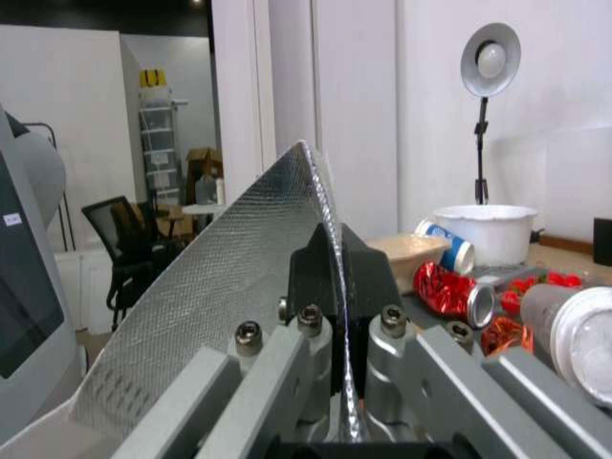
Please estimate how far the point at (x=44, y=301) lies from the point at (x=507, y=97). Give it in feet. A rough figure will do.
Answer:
4 ft
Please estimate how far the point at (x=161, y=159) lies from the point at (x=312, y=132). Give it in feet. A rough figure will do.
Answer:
10 ft
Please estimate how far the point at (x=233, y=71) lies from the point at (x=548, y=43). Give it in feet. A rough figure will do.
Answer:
4 ft
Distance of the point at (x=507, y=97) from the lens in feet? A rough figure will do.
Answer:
3 ft
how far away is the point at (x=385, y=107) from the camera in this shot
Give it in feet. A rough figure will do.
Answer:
5 ft
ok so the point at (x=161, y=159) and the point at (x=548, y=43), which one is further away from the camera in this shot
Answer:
The point at (x=161, y=159)
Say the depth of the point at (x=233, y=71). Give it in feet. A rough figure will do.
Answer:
4 ft
